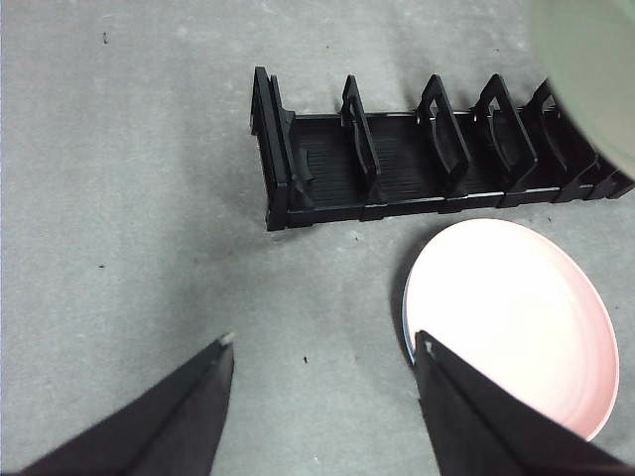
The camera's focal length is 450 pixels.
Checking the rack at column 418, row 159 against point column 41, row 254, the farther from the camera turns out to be the rack at column 418, row 159.
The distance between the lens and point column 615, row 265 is 0.473 m.
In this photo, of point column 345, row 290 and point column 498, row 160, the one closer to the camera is point column 345, row 290.
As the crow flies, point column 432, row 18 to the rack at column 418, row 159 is 0.232 m.
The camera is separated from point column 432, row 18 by 0.576 m.
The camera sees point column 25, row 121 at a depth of 0.406 m.
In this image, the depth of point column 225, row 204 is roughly 0.411 m.
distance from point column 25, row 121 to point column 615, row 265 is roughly 0.592 m
